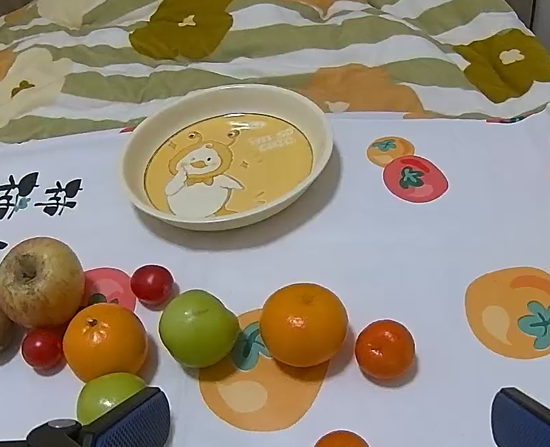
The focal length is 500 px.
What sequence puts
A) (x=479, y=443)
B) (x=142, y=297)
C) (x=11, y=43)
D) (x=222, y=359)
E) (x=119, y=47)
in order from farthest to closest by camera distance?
1. (x=11, y=43)
2. (x=119, y=47)
3. (x=142, y=297)
4. (x=222, y=359)
5. (x=479, y=443)

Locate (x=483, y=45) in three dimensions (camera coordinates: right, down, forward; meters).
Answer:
(0.420, -0.378, 0.940)

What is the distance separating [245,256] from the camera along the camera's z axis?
1.352ft

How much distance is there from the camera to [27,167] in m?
0.536

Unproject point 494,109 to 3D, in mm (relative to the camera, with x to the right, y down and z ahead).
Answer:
(369, -202, 794)

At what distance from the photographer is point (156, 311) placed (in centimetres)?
38.4

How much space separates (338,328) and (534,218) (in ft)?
0.725

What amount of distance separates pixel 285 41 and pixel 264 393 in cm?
77.7

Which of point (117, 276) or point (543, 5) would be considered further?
point (543, 5)

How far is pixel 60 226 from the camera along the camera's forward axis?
46.2 cm

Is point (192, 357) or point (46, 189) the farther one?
point (46, 189)

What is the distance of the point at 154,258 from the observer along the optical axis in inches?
16.58

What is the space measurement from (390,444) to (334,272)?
0.145 m

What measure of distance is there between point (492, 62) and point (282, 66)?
0.409 metres

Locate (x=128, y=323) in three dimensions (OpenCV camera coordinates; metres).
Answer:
(-0.102, 0.066, 0.334)

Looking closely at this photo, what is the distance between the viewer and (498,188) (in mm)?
436

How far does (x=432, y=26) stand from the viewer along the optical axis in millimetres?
1036

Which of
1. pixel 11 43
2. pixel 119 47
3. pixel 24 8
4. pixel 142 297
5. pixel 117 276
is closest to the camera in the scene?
pixel 142 297

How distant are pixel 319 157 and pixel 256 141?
7.9cm

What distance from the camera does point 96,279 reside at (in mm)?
413

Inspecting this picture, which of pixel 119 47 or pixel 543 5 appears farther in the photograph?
pixel 543 5

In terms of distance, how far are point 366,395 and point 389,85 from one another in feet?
2.129

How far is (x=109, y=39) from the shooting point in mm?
1102
